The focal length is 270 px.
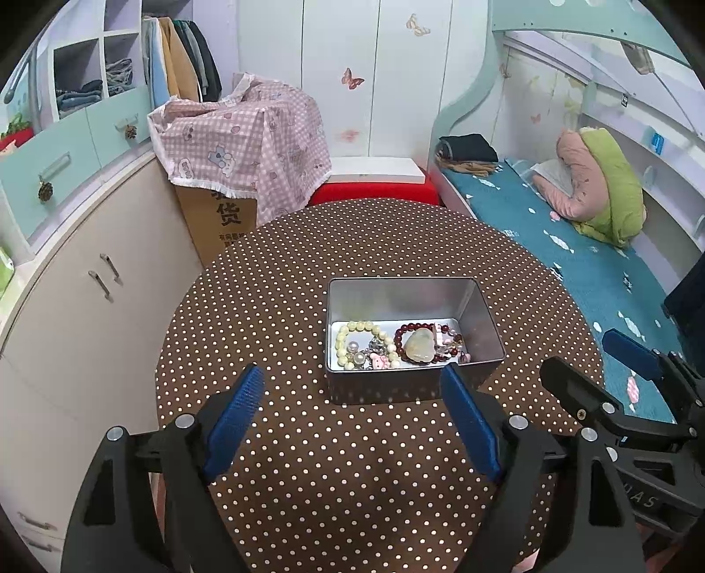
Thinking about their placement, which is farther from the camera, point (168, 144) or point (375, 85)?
point (375, 85)

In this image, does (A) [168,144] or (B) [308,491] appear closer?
(B) [308,491]

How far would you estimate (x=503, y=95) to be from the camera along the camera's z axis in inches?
45.56

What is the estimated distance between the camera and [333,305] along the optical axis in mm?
273

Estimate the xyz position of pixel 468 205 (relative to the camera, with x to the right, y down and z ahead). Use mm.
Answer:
(528, -414, 1124)

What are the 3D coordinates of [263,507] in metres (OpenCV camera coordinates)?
(-0.075, 0.177, 0.167)

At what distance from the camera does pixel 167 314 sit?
0.886m

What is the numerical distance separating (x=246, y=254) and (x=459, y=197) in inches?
44.26

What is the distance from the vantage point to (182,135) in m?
0.697

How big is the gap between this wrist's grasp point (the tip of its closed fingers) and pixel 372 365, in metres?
0.133

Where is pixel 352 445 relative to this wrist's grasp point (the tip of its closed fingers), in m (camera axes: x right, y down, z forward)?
(-0.001, 0.096, 0.082)

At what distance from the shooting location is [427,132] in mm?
1423

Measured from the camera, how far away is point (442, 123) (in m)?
1.340

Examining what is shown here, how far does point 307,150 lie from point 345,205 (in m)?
0.839

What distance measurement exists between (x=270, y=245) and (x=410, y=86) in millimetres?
1453

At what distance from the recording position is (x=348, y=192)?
1.334 meters

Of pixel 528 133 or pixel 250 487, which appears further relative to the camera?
pixel 528 133

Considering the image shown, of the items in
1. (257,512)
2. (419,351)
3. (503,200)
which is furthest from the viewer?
(503,200)

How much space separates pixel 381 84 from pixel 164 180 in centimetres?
122.9

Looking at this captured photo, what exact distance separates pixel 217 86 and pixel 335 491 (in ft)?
5.350

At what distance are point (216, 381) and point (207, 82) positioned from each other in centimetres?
145.6

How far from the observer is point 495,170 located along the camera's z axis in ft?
4.605

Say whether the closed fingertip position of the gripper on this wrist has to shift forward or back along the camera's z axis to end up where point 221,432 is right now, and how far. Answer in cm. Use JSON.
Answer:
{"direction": "back", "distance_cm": 6.0}

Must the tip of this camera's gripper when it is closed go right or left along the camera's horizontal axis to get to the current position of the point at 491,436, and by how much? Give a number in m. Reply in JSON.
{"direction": "right", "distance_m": 0.042}

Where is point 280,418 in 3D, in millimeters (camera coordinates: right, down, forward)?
(-67, 112, 226)

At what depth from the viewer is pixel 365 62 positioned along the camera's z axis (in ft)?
3.575

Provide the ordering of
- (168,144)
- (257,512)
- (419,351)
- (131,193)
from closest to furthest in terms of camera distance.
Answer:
(257,512), (419,351), (131,193), (168,144)
